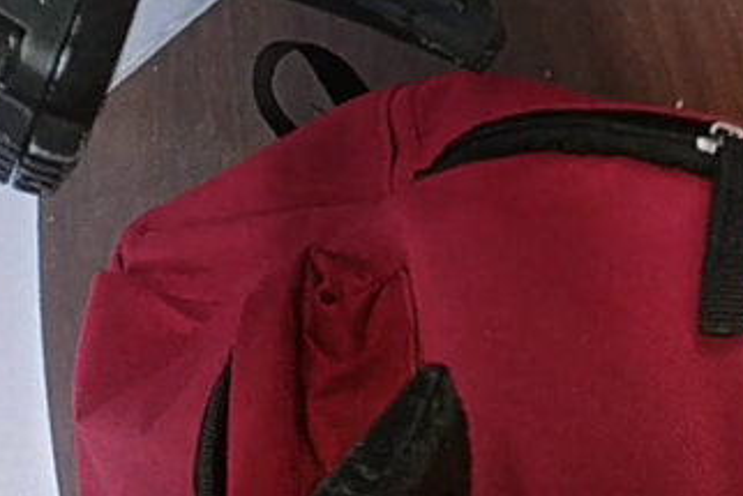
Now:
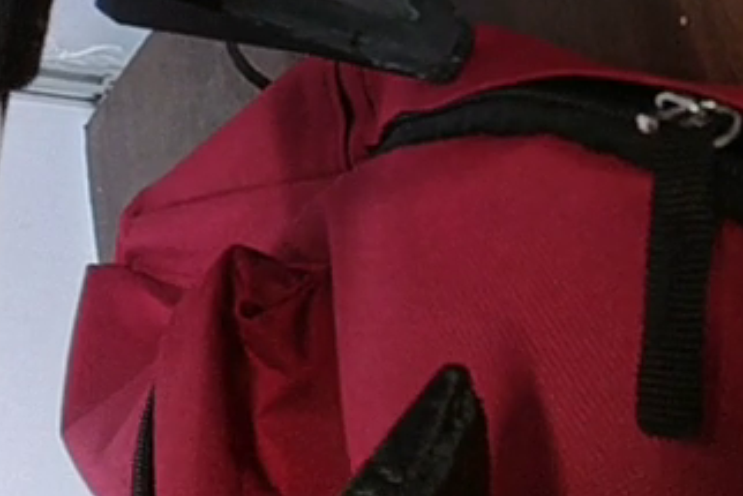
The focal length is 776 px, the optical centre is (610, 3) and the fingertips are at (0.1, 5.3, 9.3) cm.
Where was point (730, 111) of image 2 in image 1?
out of view
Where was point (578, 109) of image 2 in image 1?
[641, 135]
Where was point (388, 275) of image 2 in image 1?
[460, 270]
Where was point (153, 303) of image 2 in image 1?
[167, 310]
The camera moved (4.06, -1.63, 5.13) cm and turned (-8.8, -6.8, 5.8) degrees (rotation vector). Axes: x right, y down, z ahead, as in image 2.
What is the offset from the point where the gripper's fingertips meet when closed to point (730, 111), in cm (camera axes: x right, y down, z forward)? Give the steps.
In image 1: out of view, so can't triangulate
Depth by eye ≈ 11.0 cm
Right of the camera = (x − centre x) × depth ÷ focal length = (730 − 610) × 11.0 ÷ 776 = 1.7 cm
Down from the camera = (y − centre y) × depth ÷ focal length = (111 − 3) × 11.0 ÷ 776 = 1.5 cm
Offset = (right, down, depth) − fingertips = (1.7, 1.5, 11.0) − (0.1, 5.3, 9.3) = (1.6, -3.8, 1.7) cm
Between the fingers? no
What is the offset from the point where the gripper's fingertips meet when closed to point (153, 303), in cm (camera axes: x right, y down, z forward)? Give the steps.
In image 1: (167, 310)
Lens distortion: too large to triangulate
Depth by eye ≈ 24.3 cm
Right of the camera ≈ -17.2 cm
Down from the camera ≈ 11.3 cm
Offset = (right, down, depth) − fingertips = (-17.2, 11.3, 24.3) − (0.1, 5.3, 9.3) = (-17.3, 6.0, 15.0) cm
Between the fingers? no
